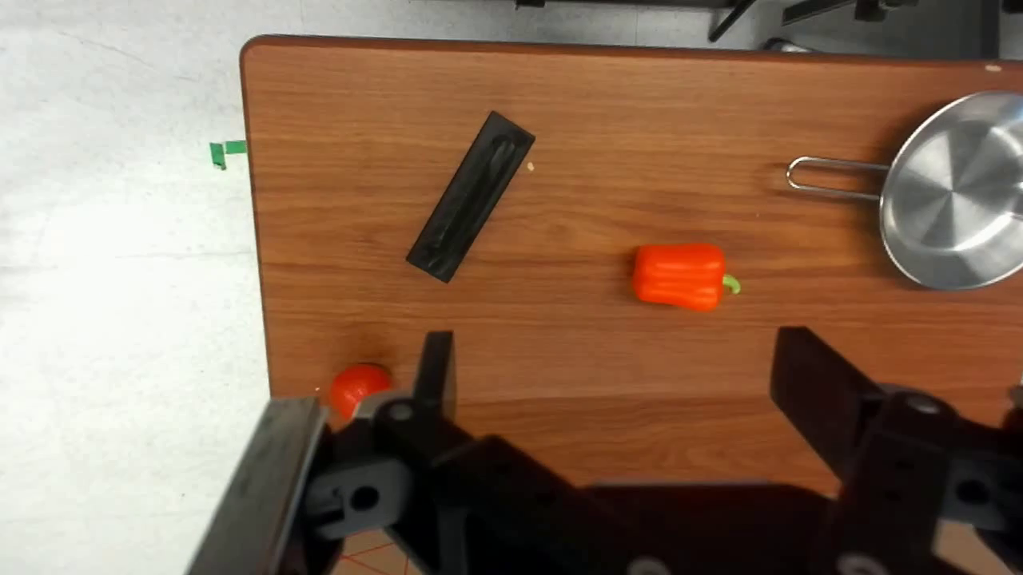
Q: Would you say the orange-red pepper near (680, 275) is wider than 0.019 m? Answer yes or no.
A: yes
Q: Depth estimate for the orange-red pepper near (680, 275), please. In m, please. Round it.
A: Somewhere near 0.39 m.
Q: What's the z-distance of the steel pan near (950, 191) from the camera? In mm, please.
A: About 414 mm from the camera.
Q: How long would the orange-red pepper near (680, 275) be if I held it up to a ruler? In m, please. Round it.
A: Roughly 0.06 m.
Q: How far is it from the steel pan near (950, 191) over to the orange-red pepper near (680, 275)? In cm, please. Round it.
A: Roughly 21 cm.
